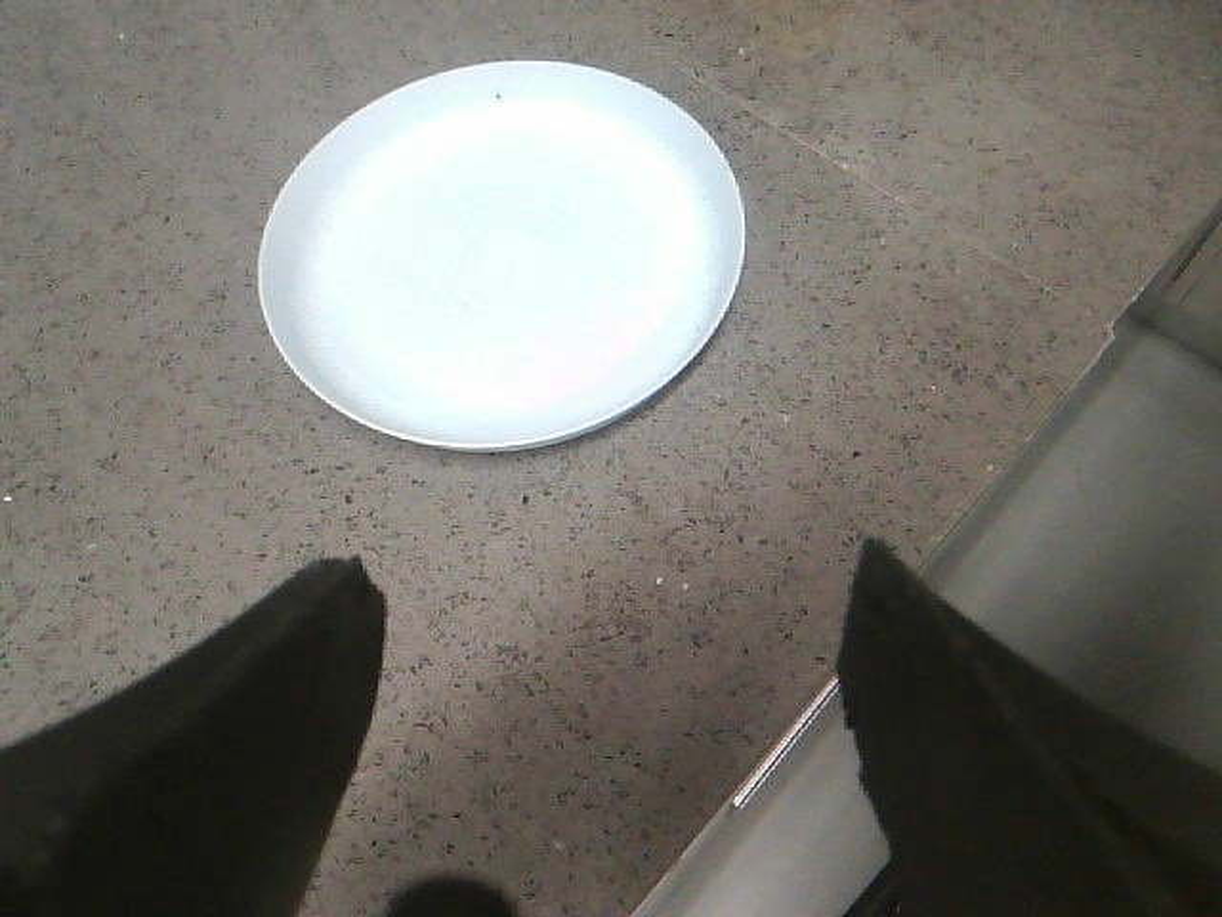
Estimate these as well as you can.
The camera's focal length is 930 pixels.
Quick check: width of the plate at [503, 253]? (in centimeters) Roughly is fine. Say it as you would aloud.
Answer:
eighteen centimetres
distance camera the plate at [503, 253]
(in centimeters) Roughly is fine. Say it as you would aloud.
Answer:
thirty-seven centimetres
